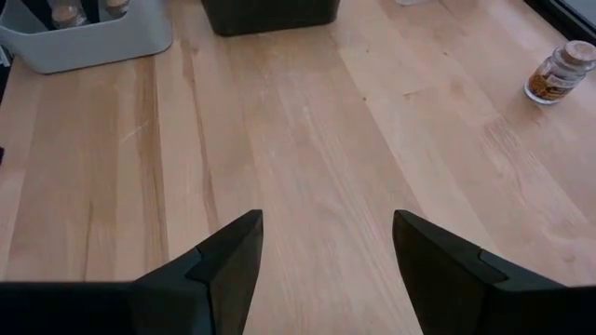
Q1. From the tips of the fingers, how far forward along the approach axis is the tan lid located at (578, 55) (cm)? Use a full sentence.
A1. The forward distance from the fingertips along the approach axis to the tan lid located at (578, 55) is 22.5 cm.

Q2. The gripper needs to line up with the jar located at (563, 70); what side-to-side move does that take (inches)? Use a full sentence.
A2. Measured left/right from the fingertips, the jar located at (563, 70) sits 10.5 in right.

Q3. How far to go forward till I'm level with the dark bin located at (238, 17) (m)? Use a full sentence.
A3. Only counting the approach direction, the dark bin located at (238, 17) is forward of the fingertip plane by 0.337 m.

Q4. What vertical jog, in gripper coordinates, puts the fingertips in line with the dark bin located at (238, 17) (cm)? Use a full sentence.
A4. The up/down move of the end effector in its own frame that lines it up with the dark bin located at (238, 17) is 10.5 cm up.

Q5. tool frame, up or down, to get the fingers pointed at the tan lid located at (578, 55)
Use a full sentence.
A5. For pointing at the tan lid located at (578, 55), the required vertical shift in the gripper's frame is up.

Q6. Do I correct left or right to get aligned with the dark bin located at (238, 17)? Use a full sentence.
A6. The dark bin located at (238, 17) is positioned to the gripper's left.

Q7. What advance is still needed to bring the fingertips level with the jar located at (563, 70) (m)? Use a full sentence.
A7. The forward offset of the jar located at (563, 70) from the gripper's fingertips along the gripper's pointing direction is 0.231 m.

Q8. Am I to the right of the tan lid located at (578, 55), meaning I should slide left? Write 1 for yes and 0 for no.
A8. 0

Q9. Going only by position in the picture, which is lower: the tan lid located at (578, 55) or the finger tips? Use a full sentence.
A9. The finger tips are lower in the picture.

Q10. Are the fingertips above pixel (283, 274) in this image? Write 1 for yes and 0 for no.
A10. 1.

